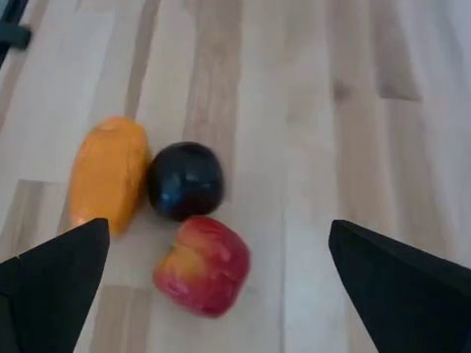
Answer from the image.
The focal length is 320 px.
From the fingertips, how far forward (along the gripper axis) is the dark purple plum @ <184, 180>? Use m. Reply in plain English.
Roughly 0.104 metres ahead of the tips.
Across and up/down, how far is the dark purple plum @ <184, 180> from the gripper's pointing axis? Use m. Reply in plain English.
Move the gripper 0.016 metres to the left and 0.022 metres down.
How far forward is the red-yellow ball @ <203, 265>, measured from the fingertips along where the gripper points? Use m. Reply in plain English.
The red-yellow ball @ <203, 265>: 0.066 metres.
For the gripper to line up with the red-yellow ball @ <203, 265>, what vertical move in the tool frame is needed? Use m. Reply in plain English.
Looks like 0.062 metres down.
